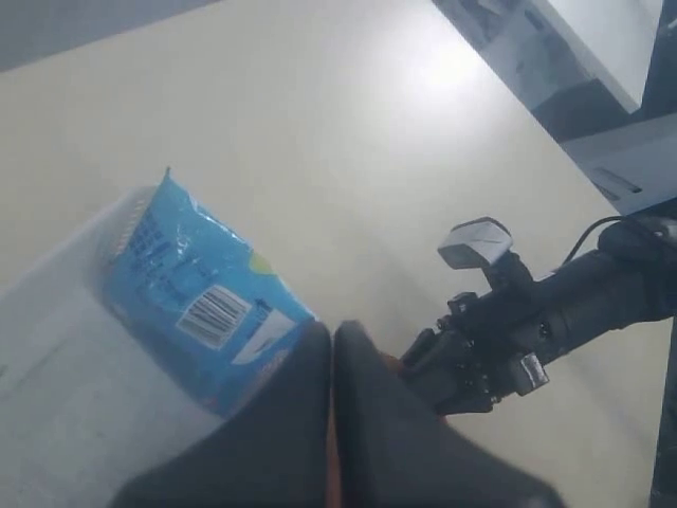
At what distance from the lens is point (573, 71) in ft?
3.871

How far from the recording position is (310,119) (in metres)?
0.550

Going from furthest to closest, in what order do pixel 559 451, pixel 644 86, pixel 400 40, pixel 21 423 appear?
pixel 644 86 → pixel 400 40 → pixel 559 451 → pixel 21 423

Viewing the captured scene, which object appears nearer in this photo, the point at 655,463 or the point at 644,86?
the point at 655,463

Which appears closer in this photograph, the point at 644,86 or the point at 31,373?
the point at 31,373

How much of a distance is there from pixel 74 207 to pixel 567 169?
26.82 inches

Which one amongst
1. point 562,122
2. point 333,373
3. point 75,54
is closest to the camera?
point 333,373

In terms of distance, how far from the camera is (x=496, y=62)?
1.223m

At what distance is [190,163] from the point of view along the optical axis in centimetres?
44.9

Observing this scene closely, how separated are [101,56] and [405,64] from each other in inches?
15.02

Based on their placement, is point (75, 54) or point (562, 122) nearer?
point (75, 54)

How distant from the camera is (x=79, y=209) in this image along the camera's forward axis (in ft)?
1.251

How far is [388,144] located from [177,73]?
0.238 meters

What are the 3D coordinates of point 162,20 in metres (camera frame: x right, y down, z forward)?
(-0.170, -0.204, 0.511)

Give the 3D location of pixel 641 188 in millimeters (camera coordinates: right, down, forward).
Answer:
(1013, -139, 1748)

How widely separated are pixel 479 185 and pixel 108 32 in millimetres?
440

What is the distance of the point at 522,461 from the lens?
483mm

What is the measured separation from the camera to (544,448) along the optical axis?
50.6 cm

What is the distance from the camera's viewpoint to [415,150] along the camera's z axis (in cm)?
61.4

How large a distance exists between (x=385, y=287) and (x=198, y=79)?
26.6 centimetres

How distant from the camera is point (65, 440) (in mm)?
309

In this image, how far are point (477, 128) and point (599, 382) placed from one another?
13.66 inches

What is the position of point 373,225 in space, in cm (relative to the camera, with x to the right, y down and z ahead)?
(3.8, -0.5, 52.3)
